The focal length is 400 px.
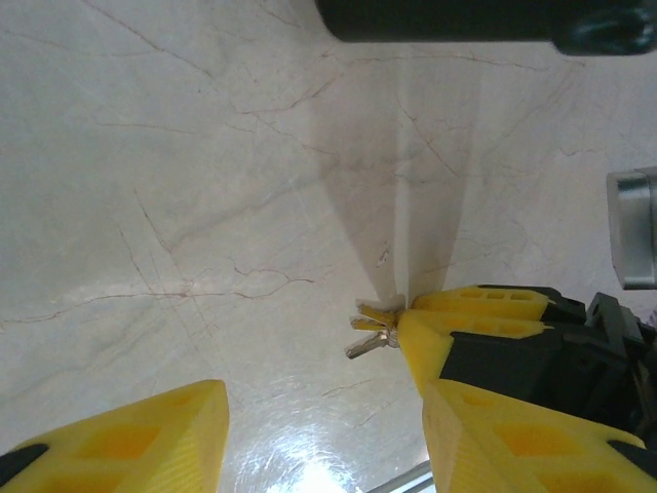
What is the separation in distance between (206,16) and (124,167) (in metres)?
0.04

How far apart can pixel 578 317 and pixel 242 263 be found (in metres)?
0.15

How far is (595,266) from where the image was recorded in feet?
1.16

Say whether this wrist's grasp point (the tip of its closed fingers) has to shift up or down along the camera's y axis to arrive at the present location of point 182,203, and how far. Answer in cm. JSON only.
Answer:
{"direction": "up", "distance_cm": 4.8}

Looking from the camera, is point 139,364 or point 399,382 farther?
point 399,382

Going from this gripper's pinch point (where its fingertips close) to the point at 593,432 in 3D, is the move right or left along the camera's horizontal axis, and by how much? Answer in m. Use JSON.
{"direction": "right", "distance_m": 0.043}

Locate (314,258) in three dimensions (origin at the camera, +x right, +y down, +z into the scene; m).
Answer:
(-0.003, 0.004, 0.157)

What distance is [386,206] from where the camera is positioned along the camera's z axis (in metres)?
0.17

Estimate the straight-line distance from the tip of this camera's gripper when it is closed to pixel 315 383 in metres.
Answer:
0.10

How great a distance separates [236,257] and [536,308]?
13.4 cm

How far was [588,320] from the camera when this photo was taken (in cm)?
17.8

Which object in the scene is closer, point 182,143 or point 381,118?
point 182,143

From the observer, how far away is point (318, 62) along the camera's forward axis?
0.417 ft

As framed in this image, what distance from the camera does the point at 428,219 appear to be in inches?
7.46

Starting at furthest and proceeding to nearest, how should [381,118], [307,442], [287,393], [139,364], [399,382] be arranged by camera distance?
[399,382] > [307,442] > [287,393] > [381,118] > [139,364]

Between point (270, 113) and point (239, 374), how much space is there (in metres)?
0.10

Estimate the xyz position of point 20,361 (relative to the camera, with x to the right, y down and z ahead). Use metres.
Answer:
(-0.083, 0.031, 0.109)

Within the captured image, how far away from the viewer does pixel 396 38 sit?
109 mm

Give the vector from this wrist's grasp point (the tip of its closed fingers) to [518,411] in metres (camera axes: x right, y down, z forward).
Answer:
(0.035, -0.005, -0.020)

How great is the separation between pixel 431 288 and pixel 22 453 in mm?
185

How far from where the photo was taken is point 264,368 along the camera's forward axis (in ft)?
0.54

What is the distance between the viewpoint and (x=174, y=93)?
4.19 inches

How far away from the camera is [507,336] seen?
0.513 ft

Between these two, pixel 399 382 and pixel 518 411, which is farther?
pixel 399 382

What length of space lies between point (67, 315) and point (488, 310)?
16.8 centimetres

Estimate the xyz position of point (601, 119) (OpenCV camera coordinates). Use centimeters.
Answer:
(17.8, -8.2, 25.5)

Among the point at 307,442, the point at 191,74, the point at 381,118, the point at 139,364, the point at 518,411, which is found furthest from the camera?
the point at 307,442
